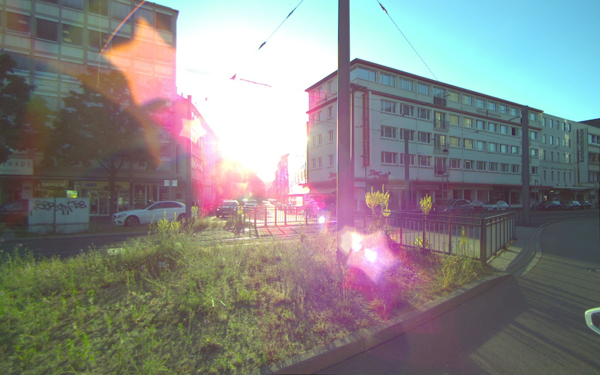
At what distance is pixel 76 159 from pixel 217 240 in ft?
65.2

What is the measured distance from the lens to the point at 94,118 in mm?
21787

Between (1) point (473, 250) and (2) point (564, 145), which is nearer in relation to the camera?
(1) point (473, 250)

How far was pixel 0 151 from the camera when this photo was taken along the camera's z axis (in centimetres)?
2064

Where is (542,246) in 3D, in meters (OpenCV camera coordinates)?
(6.68, 1.51, 8.58)

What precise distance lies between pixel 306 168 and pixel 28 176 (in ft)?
93.5

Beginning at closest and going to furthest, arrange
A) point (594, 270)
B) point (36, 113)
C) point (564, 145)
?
1. point (594, 270)
2. point (36, 113)
3. point (564, 145)

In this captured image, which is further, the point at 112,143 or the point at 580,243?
the point at 112,143

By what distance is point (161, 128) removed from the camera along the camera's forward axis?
3009 centimetres

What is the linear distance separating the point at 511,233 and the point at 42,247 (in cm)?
1463

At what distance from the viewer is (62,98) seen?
2259cm

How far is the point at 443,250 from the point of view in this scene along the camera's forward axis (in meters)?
7.29

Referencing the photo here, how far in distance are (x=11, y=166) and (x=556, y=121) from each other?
251ft

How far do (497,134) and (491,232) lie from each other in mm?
47096

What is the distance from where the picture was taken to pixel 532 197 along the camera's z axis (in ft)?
145

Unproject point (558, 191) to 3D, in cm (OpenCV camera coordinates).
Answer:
(4624, 31, 5560)

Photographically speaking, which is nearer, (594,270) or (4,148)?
(594,270)

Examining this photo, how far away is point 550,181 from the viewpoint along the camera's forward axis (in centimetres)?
5449

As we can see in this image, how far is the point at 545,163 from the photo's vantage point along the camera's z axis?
53.6m

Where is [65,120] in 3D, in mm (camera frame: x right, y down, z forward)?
(-17526, -4951, 22788)

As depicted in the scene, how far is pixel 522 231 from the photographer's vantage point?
12350mm

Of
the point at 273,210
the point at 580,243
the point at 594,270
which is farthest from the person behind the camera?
the point at 273,210

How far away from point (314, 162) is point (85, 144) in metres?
24.7
